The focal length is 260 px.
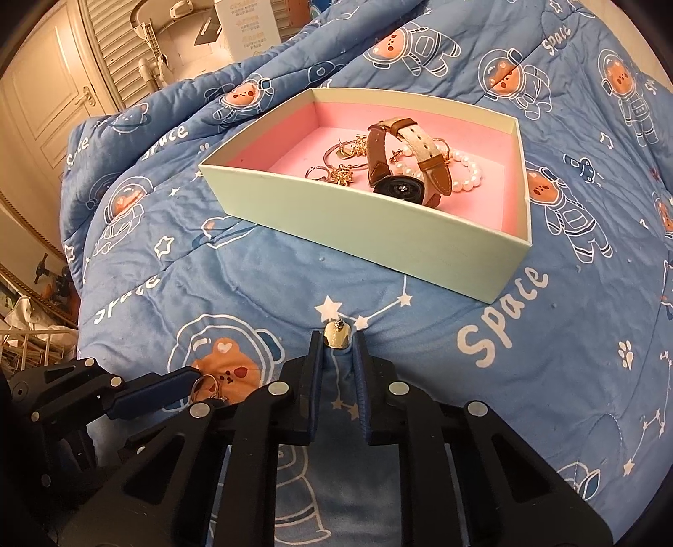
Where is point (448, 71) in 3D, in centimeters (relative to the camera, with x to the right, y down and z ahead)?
(13.0, -23.1, 21.1)

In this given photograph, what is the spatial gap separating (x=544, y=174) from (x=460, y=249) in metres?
0.174

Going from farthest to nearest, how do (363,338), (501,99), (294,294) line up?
(501,99) → (294,294) → (363,338)

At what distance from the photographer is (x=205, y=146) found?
26.0cm

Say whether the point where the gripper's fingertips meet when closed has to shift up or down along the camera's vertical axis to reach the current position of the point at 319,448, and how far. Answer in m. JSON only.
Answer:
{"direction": "down", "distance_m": 0.039}

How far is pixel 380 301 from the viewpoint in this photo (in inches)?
5.10

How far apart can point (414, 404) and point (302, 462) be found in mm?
59

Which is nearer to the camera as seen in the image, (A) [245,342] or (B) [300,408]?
(B) [300,408]

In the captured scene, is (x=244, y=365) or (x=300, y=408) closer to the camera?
(x=300, y=408)

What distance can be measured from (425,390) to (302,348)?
61 mm

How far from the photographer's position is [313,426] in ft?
0.220

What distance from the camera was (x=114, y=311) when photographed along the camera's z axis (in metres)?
0.142

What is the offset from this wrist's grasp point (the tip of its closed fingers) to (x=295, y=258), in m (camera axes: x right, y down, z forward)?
(-0.025, -0.044, 0.023)

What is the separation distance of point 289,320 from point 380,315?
0.152 feet

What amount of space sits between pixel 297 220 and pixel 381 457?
0.425 ft

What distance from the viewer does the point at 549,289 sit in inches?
4.42

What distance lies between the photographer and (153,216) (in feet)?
0.641

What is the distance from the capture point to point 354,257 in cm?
14.7

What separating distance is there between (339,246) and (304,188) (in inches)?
1.60

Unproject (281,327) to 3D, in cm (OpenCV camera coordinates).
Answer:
(-2.8, 2.9, 12.8)

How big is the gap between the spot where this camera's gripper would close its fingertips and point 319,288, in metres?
0.031

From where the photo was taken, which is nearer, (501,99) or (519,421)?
(519,421)

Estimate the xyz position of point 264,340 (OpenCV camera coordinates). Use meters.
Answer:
(-0.036, 0.035, 0.125)

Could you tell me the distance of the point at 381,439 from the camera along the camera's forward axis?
0.213 ft

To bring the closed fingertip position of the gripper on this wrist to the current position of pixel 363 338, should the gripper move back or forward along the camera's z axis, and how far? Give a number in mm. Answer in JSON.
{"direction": "back", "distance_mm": 18}

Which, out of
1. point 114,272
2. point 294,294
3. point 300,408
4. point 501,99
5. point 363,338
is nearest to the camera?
point 300,408

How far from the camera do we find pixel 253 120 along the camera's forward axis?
0.281 metres
